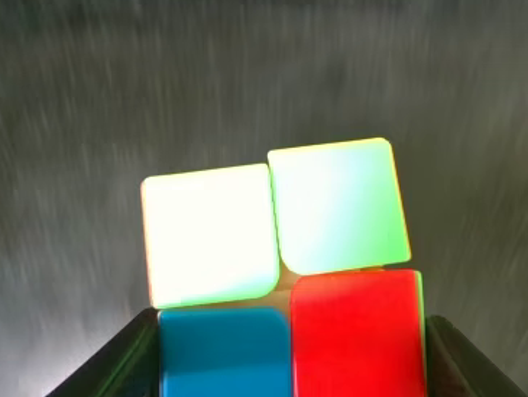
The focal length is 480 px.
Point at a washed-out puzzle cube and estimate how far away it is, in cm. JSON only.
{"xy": [333, 178], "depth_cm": 9.2}
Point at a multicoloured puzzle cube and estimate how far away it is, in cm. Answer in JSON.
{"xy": [253, 222], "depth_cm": 9.0}
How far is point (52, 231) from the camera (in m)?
0.19
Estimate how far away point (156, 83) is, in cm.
20.9
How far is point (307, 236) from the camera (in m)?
0.09
